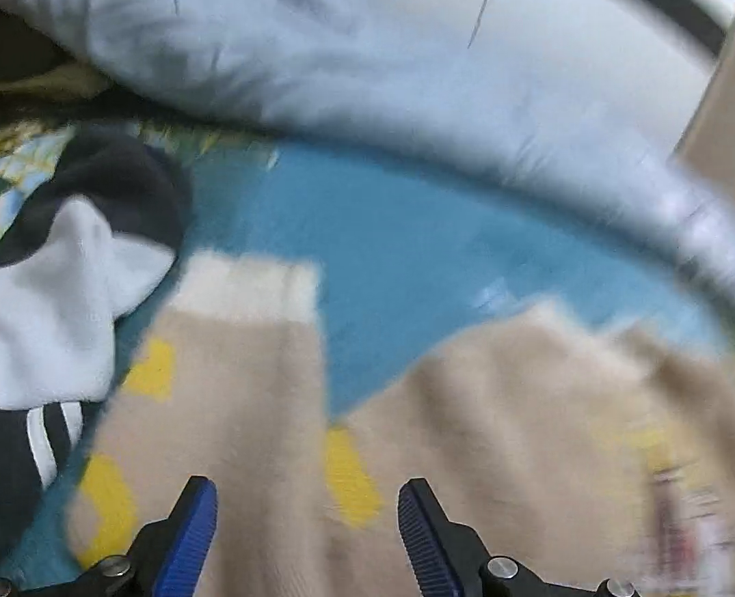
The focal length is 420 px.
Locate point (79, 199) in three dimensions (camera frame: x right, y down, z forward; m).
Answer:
(-0.167, -0.068, 0.204)

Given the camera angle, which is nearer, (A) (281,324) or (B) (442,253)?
(A) (281,324)

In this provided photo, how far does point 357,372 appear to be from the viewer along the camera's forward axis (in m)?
0.229

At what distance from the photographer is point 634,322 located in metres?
0.360

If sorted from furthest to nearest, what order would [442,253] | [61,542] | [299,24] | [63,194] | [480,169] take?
[299,24], [480,169], [442,253], [63,194], [61,542]

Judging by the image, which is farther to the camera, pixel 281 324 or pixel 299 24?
pixel 299 24

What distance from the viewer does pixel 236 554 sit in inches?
5.58

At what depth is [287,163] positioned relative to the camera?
0.372 metres

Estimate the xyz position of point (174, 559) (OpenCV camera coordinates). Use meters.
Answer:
(-0.039, 0.053, 0.066)

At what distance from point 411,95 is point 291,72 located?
134 mm

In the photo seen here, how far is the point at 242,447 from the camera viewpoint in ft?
0.581

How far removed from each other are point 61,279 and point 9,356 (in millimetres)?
50

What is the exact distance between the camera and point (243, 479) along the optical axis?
0.166 m

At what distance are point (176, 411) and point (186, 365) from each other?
2.7cm

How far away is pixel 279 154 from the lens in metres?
0.381

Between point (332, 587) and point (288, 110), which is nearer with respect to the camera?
point (332, 587)

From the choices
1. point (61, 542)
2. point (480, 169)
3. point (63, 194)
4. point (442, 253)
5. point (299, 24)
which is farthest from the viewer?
point (299, 24)

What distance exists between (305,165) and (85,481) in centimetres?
31.8

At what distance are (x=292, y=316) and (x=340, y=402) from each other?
0.061 meters

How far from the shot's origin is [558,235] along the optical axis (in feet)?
1.394

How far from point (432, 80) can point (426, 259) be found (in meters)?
0.308

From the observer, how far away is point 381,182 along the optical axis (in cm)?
38.6

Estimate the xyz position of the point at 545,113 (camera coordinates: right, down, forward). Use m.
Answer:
(0.270, -0.283, 0.545)
